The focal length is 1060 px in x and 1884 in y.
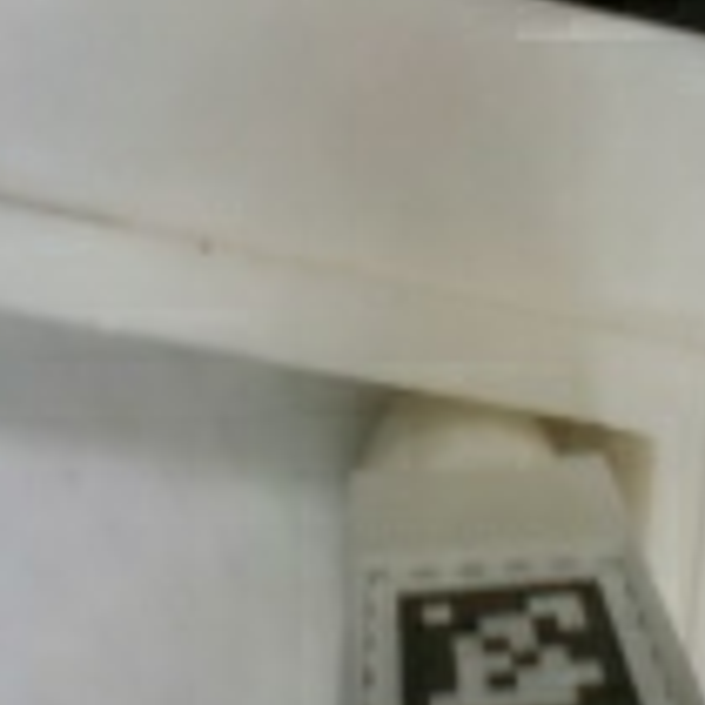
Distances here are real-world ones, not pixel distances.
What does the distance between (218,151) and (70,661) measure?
0.184ft

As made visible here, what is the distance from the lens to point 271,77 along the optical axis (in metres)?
0.122

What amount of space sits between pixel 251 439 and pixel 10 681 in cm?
3.9

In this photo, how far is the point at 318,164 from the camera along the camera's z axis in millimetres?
124

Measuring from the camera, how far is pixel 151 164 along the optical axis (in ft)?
0.405

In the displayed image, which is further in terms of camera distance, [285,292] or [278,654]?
[278,654]

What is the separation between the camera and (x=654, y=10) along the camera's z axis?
14.9cm

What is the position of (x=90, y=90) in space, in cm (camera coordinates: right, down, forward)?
(-2.9, -1.6, 12.2)

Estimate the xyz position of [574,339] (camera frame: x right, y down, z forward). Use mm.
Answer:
(27, -1, 126)

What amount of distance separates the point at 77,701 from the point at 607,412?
0.080 meters

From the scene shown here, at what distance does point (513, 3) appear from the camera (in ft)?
0.399

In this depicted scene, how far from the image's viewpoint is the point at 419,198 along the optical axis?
0.408ft

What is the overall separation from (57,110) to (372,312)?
3.7 cm

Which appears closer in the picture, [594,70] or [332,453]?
[594,70]

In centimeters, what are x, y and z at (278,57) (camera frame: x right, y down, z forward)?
(-0.8, -1.9, 12.2)

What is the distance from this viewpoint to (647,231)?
0.125 meters

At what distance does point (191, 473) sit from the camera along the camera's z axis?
0.154 m

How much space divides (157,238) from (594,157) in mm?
51

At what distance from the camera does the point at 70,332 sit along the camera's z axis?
151 millimetres

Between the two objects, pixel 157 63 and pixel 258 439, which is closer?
pixel 157 63
